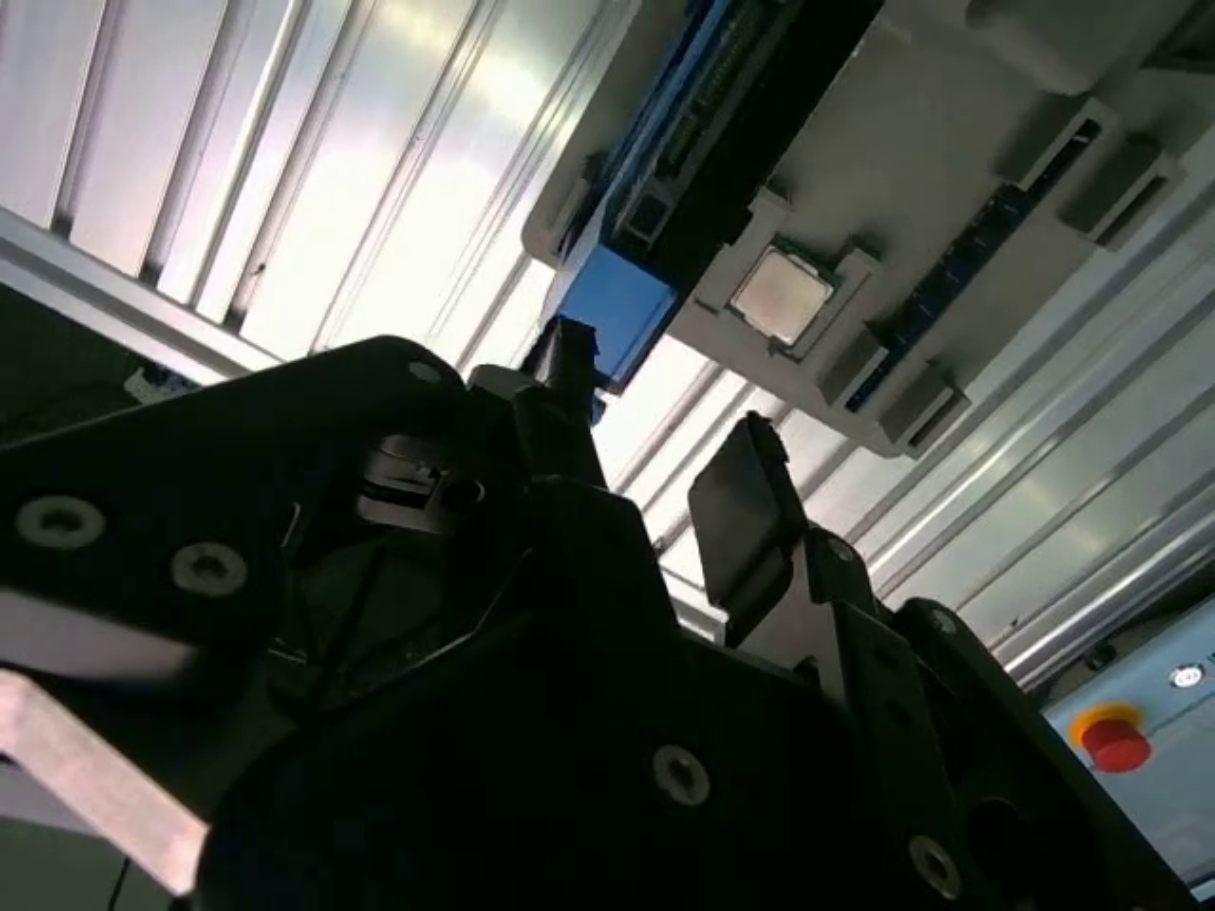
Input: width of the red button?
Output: 1.0 in
